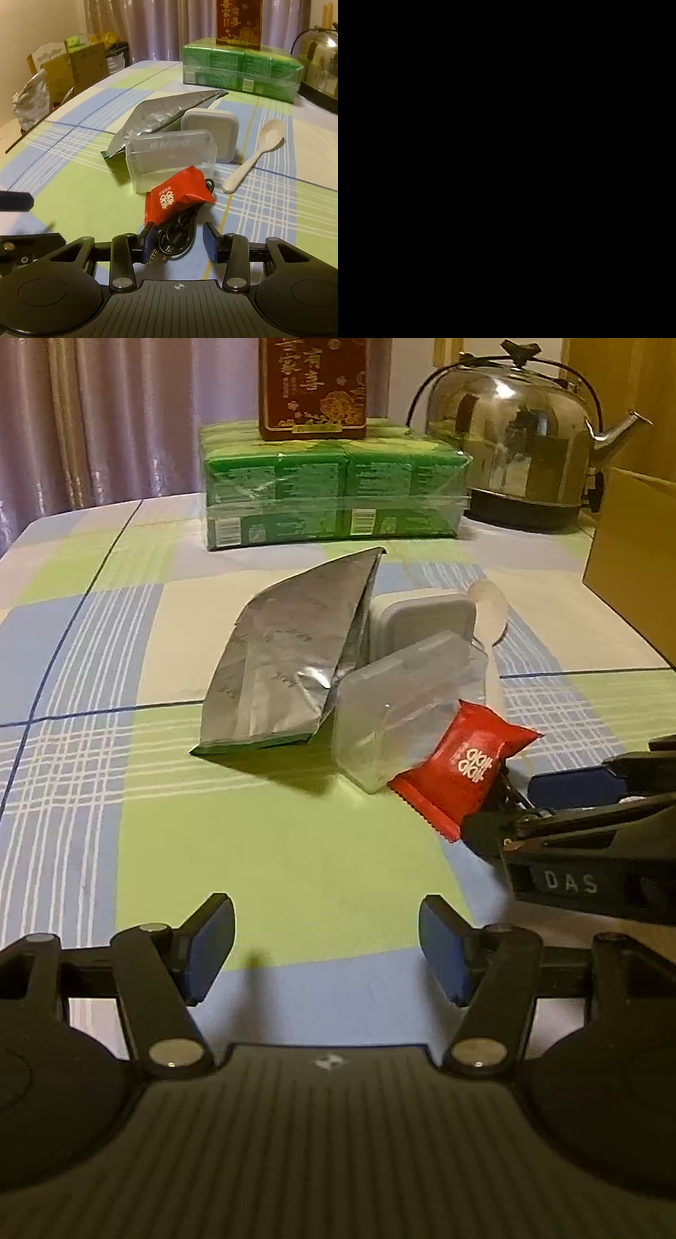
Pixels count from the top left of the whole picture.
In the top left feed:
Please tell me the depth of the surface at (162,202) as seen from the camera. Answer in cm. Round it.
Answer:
approximately 16 cm
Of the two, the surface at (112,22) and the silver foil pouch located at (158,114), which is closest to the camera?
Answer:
the silver foil pouch located at (158,114)
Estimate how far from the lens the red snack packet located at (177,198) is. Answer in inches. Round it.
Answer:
approximately 6 in
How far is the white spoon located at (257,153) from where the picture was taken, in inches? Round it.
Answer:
approximately 9 in
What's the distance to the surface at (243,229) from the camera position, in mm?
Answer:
approximately 159 mm
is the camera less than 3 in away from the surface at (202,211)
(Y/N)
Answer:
N
